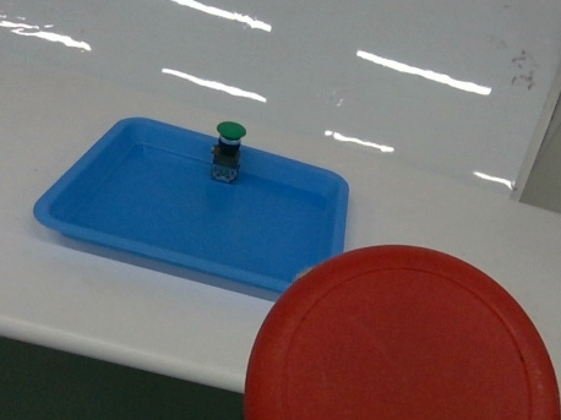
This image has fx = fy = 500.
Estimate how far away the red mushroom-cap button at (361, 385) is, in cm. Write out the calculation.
Real size ~ 4.0 cm
Endpoints: (245, 385), (556, 385)
Size in the image = 556 - 245 = 311 px
Distance from the camera = focal length * real size / size in the image = 500 * 4.0 / 311 = 6.4 cm
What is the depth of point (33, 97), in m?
0.71
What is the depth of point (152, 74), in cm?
80.7
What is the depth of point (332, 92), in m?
0.83
